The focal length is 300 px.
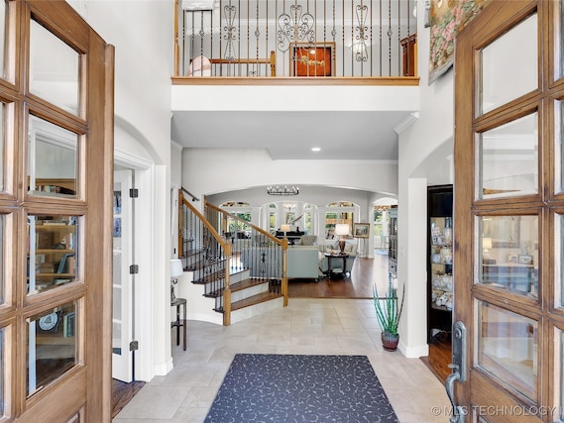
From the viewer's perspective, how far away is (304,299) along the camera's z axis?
5961 millimetres

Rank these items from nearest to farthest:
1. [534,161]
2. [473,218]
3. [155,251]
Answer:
[534,161]
[473,218]
[155,251]

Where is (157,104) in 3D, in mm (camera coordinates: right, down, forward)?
(-1252, -1079, 3060)

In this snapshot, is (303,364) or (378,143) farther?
(378,143)

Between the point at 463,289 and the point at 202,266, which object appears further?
the point at 202,266

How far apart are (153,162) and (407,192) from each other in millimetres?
2883

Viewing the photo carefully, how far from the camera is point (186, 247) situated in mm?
5691

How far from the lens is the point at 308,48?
4.92 m

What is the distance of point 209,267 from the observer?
5.37 meters

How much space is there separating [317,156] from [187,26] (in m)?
3.17

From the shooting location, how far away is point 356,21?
5604 millimetres

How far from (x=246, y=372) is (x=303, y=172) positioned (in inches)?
147

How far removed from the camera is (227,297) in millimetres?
4622

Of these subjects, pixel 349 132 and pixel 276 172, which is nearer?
pixel 349 132

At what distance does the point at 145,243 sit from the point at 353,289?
16.6 feet

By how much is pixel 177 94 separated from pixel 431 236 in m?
3.56

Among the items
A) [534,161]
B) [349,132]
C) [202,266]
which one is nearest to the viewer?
[534,161]

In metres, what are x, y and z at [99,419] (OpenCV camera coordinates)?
(-0.68, 0.78, 1.14)

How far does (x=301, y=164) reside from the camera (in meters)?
5.86

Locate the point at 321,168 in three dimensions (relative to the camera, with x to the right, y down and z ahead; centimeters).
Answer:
(79, -84, 584)

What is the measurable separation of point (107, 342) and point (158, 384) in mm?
2243

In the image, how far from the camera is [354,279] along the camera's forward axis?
7987mm

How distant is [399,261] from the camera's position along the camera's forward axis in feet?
12.4
